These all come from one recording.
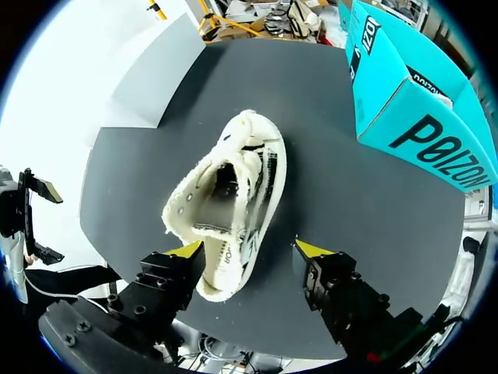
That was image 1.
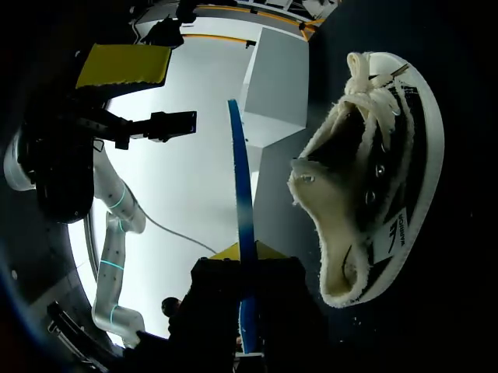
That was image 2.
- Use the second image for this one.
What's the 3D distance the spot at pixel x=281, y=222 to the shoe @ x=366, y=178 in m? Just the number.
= 0.340
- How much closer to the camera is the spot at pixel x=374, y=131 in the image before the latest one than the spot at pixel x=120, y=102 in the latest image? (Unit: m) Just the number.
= 1.112
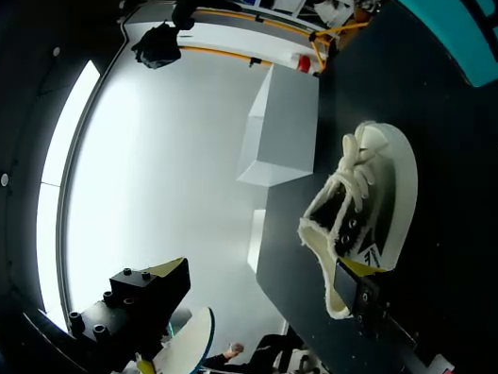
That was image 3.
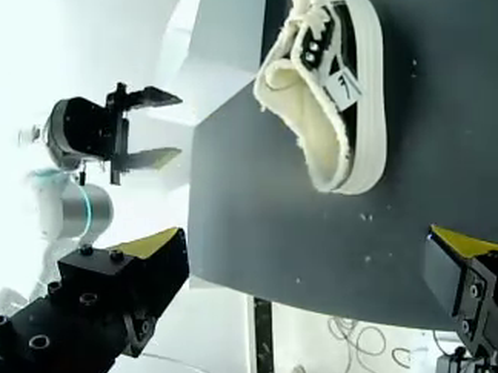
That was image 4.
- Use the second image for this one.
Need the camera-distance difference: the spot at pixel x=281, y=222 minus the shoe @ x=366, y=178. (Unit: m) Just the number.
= 0.325
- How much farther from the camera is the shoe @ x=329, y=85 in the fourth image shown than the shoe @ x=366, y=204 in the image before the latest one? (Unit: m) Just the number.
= 0.101
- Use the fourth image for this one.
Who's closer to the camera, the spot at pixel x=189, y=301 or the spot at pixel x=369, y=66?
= spot at pixel x=369, y=66
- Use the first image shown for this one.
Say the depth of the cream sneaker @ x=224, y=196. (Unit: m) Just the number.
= 0.178
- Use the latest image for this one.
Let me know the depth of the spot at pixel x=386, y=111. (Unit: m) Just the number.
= 0.296
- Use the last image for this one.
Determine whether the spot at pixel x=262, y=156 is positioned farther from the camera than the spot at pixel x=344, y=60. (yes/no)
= yes
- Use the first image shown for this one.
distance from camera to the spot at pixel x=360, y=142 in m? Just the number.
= 0.211
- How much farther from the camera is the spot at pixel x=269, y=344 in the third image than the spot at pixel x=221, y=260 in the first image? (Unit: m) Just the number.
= 0.889
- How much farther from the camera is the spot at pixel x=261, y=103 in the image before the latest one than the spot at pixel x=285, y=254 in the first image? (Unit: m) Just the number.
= 0.450
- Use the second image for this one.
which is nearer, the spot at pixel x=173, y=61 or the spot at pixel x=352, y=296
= spot at pixel x=352, y=296
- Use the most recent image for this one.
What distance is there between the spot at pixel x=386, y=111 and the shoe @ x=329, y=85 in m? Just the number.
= 0.067
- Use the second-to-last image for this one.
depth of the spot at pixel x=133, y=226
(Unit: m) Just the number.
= 1.499
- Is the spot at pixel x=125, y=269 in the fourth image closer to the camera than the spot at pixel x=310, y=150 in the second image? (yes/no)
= yes
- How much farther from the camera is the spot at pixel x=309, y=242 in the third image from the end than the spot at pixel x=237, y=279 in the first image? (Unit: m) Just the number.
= 0.095
